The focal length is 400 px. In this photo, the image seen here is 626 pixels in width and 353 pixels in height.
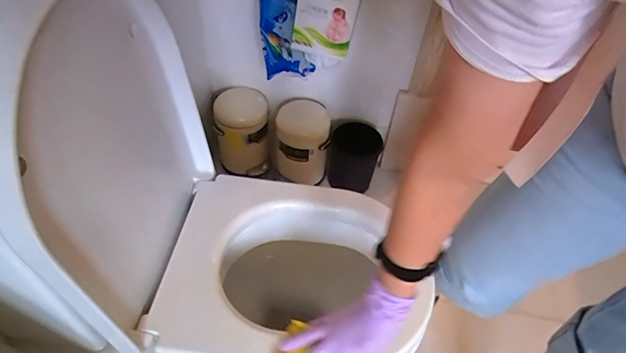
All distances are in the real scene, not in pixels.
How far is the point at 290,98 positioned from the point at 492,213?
2.852 feet

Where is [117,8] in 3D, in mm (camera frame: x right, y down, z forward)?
(-223, -192, 461)

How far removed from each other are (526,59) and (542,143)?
0.133 meters

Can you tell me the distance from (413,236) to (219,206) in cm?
40.7

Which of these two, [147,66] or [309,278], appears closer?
[147,66]

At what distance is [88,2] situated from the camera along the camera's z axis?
1.324 feet

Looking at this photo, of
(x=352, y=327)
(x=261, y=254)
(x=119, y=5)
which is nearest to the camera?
(x=119, y=5)

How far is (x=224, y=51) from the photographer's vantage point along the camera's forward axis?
124.5cm

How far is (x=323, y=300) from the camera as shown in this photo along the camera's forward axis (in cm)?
89.6

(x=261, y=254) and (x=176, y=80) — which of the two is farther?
(x=261, y=254)

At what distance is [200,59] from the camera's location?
114.3 cm

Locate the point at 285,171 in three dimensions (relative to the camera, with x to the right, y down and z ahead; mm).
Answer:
(-91, -18, 1345)

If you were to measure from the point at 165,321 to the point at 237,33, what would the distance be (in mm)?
890

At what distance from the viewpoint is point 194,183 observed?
0.761 m

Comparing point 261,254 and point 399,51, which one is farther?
point 399,51

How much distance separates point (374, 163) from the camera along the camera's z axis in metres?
1.321

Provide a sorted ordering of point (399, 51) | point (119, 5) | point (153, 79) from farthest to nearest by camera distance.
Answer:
point (399, 51) → point (153, 79) → point (119, 5)

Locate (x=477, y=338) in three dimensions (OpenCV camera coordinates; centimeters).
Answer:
(40.0, 39.3, 97.9)

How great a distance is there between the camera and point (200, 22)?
110.1 cm

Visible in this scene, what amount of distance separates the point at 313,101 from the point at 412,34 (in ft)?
1.266

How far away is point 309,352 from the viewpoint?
0.553 m

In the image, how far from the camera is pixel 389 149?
4.351 ft

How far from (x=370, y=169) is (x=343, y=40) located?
46.5cm
